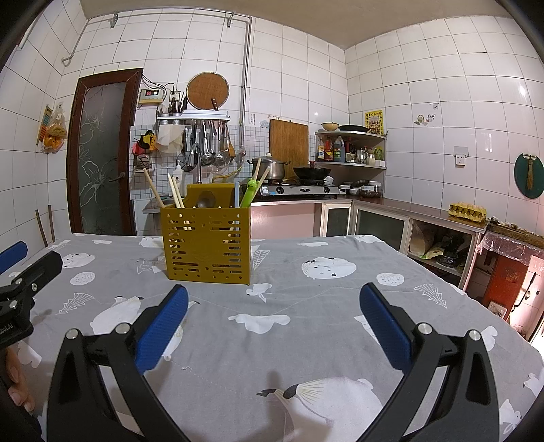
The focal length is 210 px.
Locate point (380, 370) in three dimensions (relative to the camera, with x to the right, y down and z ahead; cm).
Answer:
(11.1, 15.2, 15.5)

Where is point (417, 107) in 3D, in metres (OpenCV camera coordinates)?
(1.374, -1.102, 1.408)

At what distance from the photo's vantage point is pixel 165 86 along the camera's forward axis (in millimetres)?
1283

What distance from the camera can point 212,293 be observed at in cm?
30.6

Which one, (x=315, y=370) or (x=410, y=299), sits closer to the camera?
(x=315, y=370)

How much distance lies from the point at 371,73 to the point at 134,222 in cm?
286.0

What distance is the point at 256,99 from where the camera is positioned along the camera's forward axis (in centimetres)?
167.9

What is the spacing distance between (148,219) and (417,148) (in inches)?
96.88

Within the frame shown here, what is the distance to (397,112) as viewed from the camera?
1.62 metres

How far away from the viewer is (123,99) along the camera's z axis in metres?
1.15

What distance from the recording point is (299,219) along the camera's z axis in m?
1.52

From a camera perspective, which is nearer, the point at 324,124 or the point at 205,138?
the point at 205,138

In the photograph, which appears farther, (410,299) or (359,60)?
(359,60)

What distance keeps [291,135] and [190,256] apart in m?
1.84

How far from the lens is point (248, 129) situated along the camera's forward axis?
1711 millimetres

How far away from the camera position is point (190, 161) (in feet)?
4.83

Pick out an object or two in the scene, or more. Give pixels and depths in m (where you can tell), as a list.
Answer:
- egg tray [468, 211]
- pot [269, 168]
- wok [311, 172]: 1.618 m

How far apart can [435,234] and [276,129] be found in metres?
1.66
